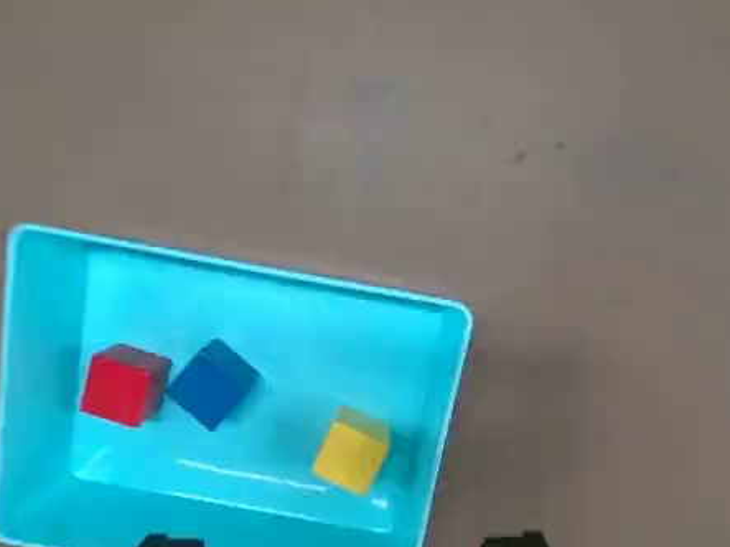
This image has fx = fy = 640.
**Question:** I'm curious how wide the red block is. (in cm) Return JSON.
**Answer:** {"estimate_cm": 5.9}

